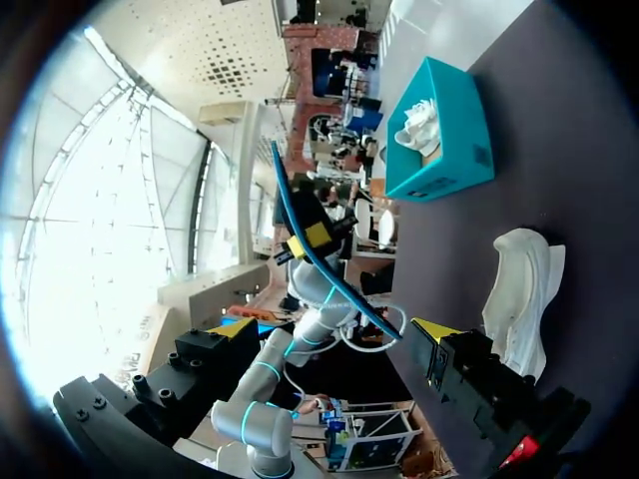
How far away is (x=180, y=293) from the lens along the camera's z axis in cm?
458.9

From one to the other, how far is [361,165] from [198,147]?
5.956 meters

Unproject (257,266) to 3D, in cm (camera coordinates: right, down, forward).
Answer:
(-285.5, 80.2, 738.3)

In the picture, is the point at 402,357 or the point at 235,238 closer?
the point at 402,357

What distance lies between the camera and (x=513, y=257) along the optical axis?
0.679ft

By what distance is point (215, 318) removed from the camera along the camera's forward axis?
5492 millimetres

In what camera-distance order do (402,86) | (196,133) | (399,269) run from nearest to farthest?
(399,269) < (402,86) < (196,133)

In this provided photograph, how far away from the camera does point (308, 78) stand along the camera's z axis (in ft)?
16.252

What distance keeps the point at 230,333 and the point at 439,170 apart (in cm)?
42.2

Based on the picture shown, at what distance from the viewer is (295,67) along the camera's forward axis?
455.0 cm

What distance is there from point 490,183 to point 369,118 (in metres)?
4.521

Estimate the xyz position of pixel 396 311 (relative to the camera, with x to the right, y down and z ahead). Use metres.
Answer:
(0.261, 0.279, 0.823)

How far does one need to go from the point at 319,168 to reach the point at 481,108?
16.838 ft

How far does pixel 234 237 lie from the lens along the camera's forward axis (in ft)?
23.471

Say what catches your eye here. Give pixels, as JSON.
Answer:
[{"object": "insole", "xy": [318, 261]}]

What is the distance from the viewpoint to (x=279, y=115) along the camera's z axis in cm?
583.9

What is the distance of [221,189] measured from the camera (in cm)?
682.4

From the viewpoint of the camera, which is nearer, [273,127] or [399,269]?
[399,269]
